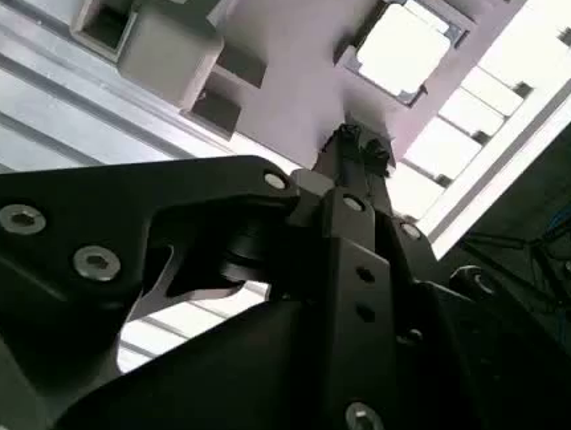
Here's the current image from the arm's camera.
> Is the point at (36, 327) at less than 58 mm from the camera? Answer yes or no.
no
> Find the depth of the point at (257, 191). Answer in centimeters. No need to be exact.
around 11 cm
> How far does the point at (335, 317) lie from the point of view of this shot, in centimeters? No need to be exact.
around 8 cm
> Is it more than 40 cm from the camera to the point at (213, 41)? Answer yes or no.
no
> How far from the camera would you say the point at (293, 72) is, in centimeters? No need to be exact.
around 32 cm
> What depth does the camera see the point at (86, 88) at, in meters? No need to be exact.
around 0.34 m
